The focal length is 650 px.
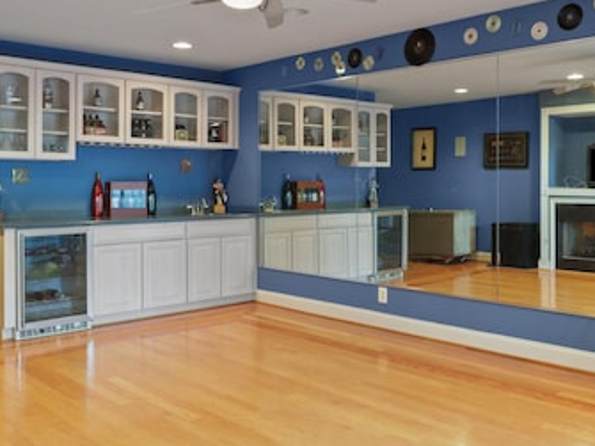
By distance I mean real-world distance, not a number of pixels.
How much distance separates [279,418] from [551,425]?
1330mm

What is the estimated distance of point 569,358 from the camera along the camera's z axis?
161 inches

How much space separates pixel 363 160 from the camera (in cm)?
556

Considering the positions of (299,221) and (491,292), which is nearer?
(491,292)

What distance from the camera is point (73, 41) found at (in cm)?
537

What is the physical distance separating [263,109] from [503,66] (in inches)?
102

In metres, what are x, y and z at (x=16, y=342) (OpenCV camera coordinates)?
(-2.10, 0.88, 4.98)

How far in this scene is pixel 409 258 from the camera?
17.1ft

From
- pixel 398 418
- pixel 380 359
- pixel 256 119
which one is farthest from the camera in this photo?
pixel 256 119

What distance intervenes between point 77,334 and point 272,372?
6.21 feet

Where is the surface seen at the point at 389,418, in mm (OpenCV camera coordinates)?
(467, 978, 3295)

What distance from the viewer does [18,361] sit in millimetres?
4425

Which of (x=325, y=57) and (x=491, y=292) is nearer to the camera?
(x=491, y=292)

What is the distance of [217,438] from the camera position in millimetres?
3064

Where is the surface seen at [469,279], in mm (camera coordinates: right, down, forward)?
(1283, 418, 4806)

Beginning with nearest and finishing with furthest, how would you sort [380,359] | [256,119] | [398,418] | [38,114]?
[398,418], [380,359], [38,114], [256,119]

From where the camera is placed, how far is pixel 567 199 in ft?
14.3

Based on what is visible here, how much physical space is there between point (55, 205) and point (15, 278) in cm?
97

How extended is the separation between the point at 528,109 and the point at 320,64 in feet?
6.54

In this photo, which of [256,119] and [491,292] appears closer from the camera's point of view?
[491,292]

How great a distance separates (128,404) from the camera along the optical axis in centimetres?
354

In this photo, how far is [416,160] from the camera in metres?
5.21

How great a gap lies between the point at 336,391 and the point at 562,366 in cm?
150
